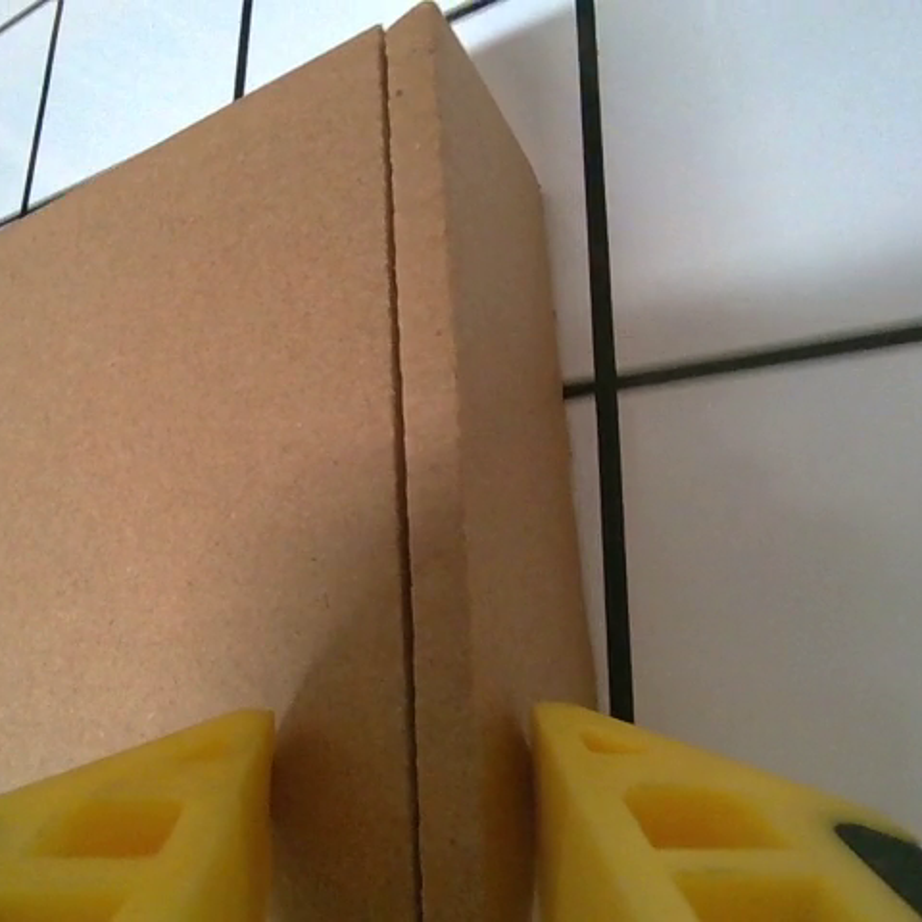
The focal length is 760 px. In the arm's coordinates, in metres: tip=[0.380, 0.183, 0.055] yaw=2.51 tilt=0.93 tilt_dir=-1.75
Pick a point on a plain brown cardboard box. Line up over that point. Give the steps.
Plain brown cardboard box: pixel (139, 475)
Spot straight below the gripper: (404, 749)
Offset right in the picture ≈ -0.044 m
Offset up in the picture ≈ 0.042 m
Picture right, in the arm's axes = (cos(yaw), sin(yaw)) = (cos(2.51), sin(2.51)) = (-0.807, 0.590)
Picture up, in the arm's axes = (-sin(yaw), cos(yaw)) = (-0.590, -0.807)
Move = offset right × picture right + offset up × picture up = -0.044 × (-0.807, 0.590) + 0.042 × (-0.590, -0.807) = (0.011, -0.060) m
Target = tip + move = (0.380, 0.183) + (0.011, -0.060) = (0.391, 0.123) m
Distance to move = √(0.011² + (-0.060)²) = 0.061 m
Lined up before the move (within 0.02 m)? 0.061 ≥ 0.02, so no
